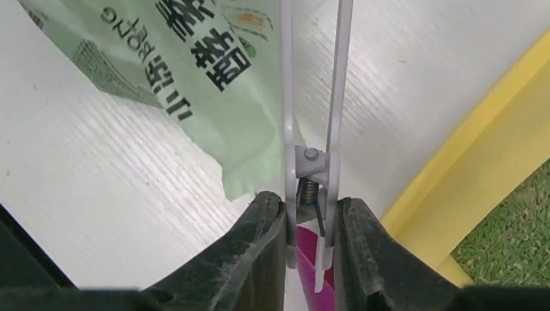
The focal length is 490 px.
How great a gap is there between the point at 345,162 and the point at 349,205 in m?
0.250

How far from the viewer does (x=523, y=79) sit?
0.915ft

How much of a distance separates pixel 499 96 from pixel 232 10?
0.164 m

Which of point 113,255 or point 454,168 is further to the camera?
point 113,255

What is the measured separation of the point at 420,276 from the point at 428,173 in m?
0.217

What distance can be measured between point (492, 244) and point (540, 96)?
12.8 centimetres

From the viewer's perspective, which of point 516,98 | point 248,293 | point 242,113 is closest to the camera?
point 248,293

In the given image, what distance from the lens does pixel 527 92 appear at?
0.885 ft

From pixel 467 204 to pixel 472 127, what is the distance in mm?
52

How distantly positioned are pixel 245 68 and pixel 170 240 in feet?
0.695

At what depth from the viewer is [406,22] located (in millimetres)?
367

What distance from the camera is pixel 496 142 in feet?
0.863

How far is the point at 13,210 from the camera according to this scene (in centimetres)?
40.2

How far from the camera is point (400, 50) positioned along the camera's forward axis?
0.368 metres

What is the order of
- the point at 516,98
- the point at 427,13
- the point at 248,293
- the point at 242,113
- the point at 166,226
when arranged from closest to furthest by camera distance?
the point at 248,293, the point at 242,113, the point at 516,98, the point at 427,13, the point at 166,226

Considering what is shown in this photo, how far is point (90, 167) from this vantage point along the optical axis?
396 millimetres

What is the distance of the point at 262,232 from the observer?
0.107m

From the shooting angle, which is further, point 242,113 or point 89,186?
point 89,186

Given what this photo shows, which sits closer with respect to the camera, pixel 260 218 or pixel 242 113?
pixel 260 218

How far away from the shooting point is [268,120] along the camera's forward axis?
22.1 centimetres

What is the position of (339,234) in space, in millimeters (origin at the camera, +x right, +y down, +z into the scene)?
(16, 19, 120)

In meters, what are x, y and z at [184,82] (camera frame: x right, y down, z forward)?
(-0.041, -0.033, 0.230)

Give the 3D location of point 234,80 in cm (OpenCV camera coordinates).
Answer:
(-1.7, -3.3, 21.9)
